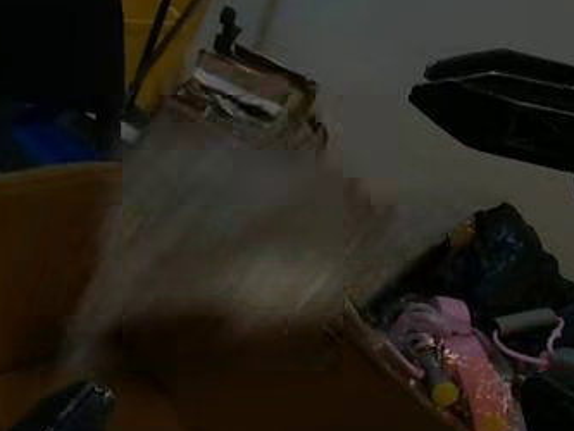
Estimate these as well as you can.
(1) How far does the surface at (142, 411) lie from the point of view of this shot, in metres?
Solution: 0.512
(2) At what distance from the camera does the surface at (562, 78) appear, in metres?
Solution: 0.229
(3) Checking: how far is the surface at (507, 404) from my camera right now, in metres?
Solution: 0.894
(4) Distance of the surface at (571, 93) from the lens, in metres?
Solution: 0.229
(5) Along the viewing direction, how far away is the surface at (562, 85), in metres?
Solution: 0.229
(6) In this picture, how far from the camera is the surface at (569, 361), in metres?
Solution: 1.011
(7) The surface at (562, 78) to the surface at (562, 85), how far, in metres?
Solution: 0.002
